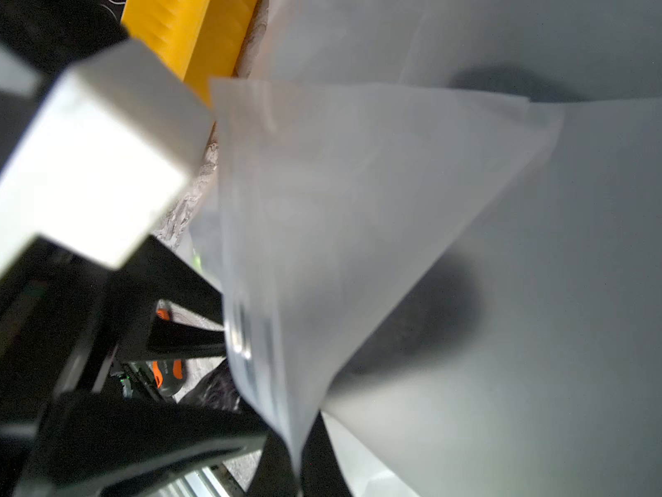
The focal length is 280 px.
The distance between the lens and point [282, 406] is 3.3 inches.
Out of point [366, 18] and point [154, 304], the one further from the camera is point [366, 18].
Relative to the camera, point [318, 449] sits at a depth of 2.7 inches.
